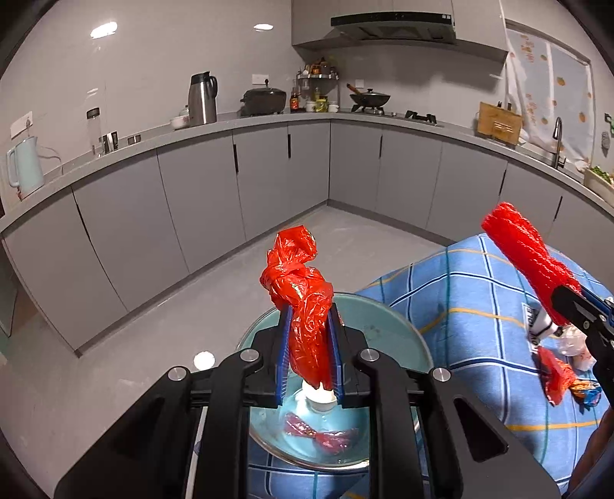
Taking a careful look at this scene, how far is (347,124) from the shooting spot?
58.52 inches

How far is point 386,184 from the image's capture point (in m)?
1.541

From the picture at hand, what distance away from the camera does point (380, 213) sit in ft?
5.519

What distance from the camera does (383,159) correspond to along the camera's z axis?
4.784 feet

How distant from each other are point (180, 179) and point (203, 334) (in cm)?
68.9

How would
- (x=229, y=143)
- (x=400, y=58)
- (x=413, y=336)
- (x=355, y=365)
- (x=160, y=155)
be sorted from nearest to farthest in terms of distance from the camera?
(x=355, y=365), (x=413, y=336), (x=160, y=155), (x=229, y=143), (x=400, y=58)

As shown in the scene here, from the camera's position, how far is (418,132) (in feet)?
3.969

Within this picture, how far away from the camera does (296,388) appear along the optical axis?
0.373 metres

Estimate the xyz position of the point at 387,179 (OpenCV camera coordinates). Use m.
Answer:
(0.553, -0.500, 1.515)

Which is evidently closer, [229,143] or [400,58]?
[229,143]

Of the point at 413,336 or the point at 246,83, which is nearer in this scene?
the point at 413,336

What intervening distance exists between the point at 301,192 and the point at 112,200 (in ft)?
3.949

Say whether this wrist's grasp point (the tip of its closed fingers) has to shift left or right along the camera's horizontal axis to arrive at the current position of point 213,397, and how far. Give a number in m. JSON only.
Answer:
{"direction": "left", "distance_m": 0.027}

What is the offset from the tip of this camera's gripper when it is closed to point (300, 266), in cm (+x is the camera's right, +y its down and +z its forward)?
(-0.4, -2.7, 0.9)

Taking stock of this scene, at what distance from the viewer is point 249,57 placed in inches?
52.77

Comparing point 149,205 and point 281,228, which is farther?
point 281,228

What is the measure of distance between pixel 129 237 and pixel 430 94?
2221 millimetres

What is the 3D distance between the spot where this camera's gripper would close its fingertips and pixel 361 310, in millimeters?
201

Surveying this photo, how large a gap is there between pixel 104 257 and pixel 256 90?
1347mm

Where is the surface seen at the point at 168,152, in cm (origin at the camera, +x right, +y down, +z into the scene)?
(-57.7, -41.4, 80.1)

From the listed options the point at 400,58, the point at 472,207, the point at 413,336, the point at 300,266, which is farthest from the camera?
the point at 400,58

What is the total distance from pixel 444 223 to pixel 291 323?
1.589 meters

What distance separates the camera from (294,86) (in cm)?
180.7

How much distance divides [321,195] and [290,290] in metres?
1.767

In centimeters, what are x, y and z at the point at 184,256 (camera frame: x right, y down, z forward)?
(-61.4, 1.9, 107.3)

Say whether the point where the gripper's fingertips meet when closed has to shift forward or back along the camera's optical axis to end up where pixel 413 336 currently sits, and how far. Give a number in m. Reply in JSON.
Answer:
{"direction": "forward", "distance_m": 0.121}

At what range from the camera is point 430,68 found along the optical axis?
1283mm
